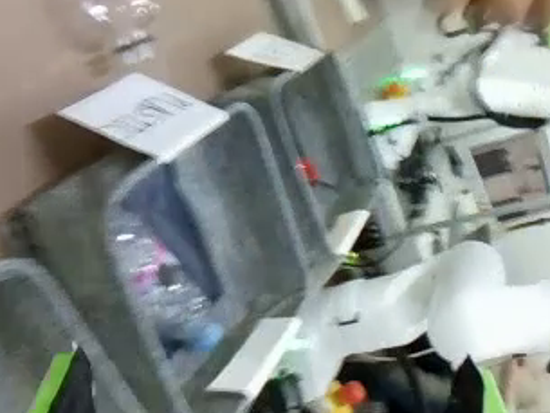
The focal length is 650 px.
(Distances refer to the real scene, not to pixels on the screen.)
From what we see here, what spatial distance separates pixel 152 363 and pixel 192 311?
0.141 meters

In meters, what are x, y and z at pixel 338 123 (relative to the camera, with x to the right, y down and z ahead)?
(0.097, -0.126, 0.989)

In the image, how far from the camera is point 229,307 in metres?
0.690

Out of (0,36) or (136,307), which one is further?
(0,36)

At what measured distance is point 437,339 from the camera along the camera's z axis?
88.7 centimetres

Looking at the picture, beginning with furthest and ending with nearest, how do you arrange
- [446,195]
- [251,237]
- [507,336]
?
[446,195] → [507,336] → [251,237]

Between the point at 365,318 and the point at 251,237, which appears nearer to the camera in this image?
the point at 251,237

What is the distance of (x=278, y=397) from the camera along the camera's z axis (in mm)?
909

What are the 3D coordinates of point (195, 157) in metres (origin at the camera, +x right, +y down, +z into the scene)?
(-0.081, -0.050, 0.668)

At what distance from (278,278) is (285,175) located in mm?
116

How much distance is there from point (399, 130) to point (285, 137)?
1405 mm

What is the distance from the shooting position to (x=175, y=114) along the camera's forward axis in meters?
0.555

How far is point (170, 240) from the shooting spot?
2.094 ft

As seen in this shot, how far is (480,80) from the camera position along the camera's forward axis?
77.06 inches

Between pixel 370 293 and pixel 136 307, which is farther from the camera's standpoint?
pixel 370 293

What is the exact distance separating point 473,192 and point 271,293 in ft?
8.198

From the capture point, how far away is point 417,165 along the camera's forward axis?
2377 millimetres

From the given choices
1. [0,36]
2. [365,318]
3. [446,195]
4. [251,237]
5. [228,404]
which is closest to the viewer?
[0,36]

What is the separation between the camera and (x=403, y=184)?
2166 millimetres

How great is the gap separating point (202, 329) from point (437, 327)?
1.359 ft

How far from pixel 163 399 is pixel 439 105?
173.0 centimetres

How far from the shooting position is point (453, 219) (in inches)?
99.75

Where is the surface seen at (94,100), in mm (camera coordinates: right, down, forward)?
(-150, -90, 529)
